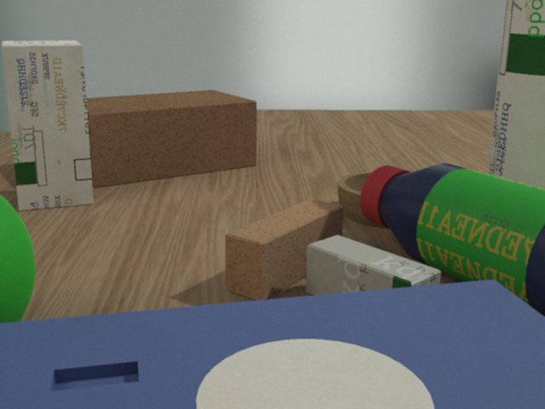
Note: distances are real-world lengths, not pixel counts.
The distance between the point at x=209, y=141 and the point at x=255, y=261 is 211mm.
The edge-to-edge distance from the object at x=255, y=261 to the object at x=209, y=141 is 157mm.
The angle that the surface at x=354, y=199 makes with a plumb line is 3°.
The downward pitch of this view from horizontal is 17°.
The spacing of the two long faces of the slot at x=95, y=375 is 9mm.
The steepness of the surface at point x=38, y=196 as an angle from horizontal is 90°.
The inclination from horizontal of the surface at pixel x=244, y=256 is 90°.
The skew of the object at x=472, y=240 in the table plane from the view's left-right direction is 57°.
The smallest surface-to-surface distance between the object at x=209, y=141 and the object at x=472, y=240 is 163mm.
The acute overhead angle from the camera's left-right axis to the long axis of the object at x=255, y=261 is 54°.
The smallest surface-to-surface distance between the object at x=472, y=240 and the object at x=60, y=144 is 160mm.
